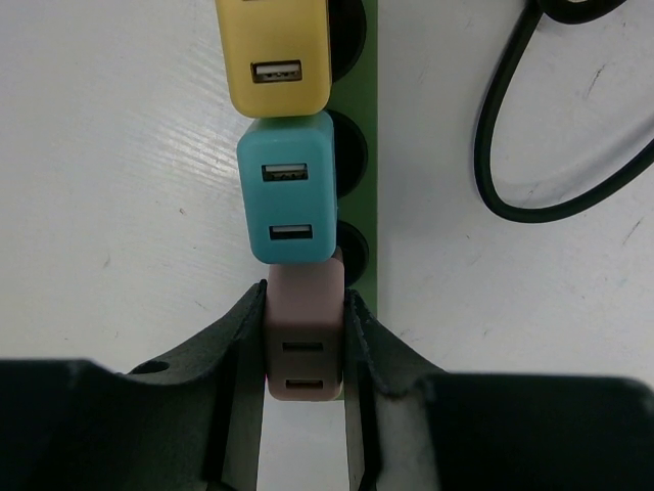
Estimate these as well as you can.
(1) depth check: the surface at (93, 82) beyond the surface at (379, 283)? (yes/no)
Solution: No
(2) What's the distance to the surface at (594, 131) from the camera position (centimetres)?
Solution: ~18.4 centimeters
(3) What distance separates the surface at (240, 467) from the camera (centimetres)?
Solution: ~8.5 centimeters
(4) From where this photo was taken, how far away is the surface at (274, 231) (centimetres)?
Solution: ~12.0 centimeters
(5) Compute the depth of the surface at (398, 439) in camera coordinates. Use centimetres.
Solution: ~4.7 centimeters
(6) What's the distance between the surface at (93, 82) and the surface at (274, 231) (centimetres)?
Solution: ~11.6 centimeters
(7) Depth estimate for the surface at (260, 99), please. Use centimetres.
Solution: ~10.1 centimeters
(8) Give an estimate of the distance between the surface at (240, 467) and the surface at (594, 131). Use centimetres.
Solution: ~20.2 centimeters
